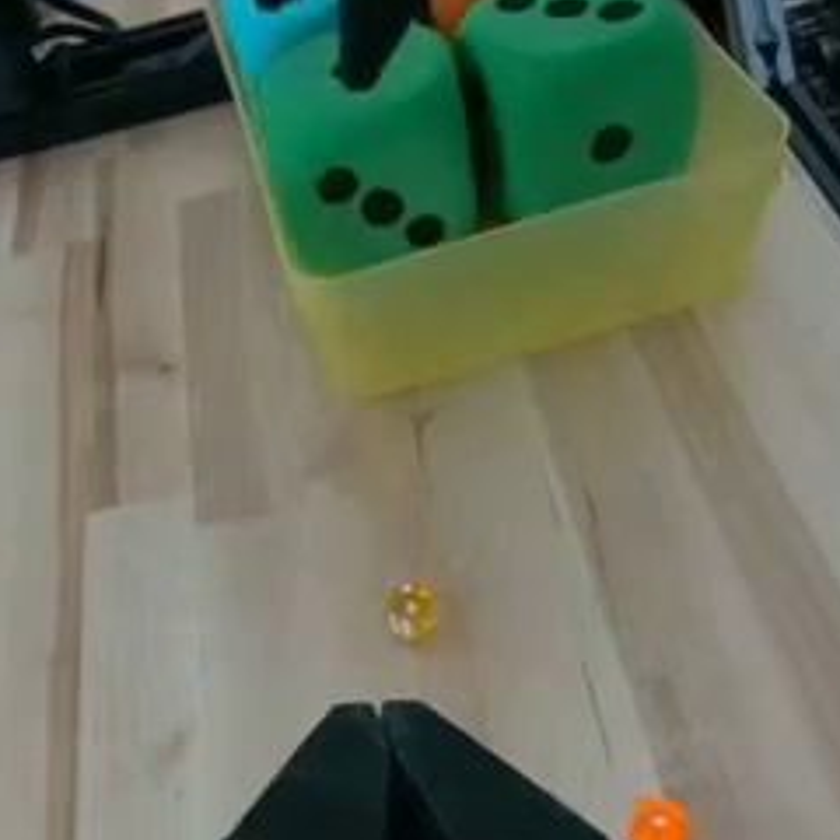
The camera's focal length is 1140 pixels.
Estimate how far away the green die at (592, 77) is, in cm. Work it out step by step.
Actual size ≈ 7.3 cm
Opposite edges: (489, 104), (692, 52)
Size in the image = √((692 − 489)² + (104 − 52)²) = 210 px
Depth = focal length × actual size / size in the image = 1140 × 7.3 / 210 = 39.6 cm
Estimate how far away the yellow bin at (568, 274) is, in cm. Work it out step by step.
Actual size ≈ 18.6 cm
Opposite edges: (308, 334), (784, 130)
Size in the image = √((784 − 308)² + (334 − 130)²) = 518 px
Depth = focal length × actual size / size in the image = 1140 × 18.6 / 518 = 40.9 cm
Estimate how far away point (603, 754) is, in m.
0.336
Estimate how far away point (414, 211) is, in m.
0.439
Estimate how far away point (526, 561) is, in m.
0.386
